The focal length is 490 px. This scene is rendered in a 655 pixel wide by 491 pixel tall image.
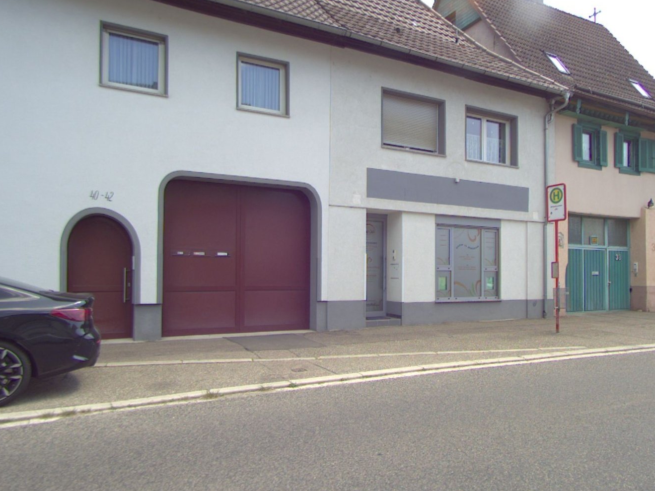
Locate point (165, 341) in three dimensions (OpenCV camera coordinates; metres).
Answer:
(-2.82, 1.61, 8.54)

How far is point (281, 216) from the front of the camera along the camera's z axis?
415 inches

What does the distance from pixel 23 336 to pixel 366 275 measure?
7.89 metres

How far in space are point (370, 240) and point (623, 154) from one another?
10163 mm

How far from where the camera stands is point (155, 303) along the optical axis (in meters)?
8.98

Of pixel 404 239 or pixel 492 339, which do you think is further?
pixel 404 239

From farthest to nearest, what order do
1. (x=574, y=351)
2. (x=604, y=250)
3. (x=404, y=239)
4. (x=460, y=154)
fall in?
1. (x=604, y=250)
2. (x=460, y=154)
3. (x=404, y=239)
4. (x=574, y=351)

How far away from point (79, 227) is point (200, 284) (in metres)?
2.34

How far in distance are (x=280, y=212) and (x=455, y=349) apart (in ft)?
15.1

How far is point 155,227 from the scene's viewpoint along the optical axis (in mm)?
8952

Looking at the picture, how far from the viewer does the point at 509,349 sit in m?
8.16

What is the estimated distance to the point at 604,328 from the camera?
1053cm

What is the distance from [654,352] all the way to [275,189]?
24.9 feet

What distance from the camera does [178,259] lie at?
947 cm

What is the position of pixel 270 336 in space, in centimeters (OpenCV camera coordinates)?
(-106, 162, 903)

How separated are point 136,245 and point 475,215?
8151mm

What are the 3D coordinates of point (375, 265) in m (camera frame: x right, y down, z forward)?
(1.18, 0.47, 11.96)

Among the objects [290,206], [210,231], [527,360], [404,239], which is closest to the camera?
[527,360]

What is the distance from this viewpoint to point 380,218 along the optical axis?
12.0 meters

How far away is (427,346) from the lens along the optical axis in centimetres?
834

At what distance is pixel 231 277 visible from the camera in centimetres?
994

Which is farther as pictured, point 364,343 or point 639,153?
point 639,153

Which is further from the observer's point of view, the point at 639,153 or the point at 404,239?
the point at 639,153
